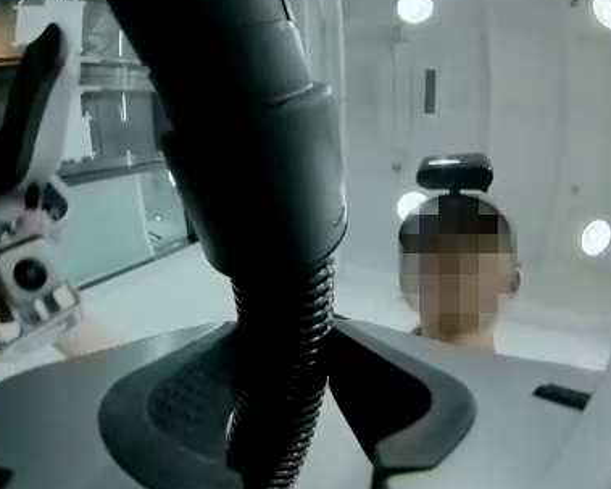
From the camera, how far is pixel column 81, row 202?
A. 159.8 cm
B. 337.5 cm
A.

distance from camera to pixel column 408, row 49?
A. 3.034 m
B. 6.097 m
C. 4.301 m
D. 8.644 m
A.

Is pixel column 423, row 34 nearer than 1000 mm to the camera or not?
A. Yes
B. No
B.

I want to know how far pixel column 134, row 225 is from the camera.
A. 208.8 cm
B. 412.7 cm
A.

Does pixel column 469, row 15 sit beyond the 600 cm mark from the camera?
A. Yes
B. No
B.

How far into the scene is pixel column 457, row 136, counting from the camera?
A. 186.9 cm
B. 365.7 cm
B.

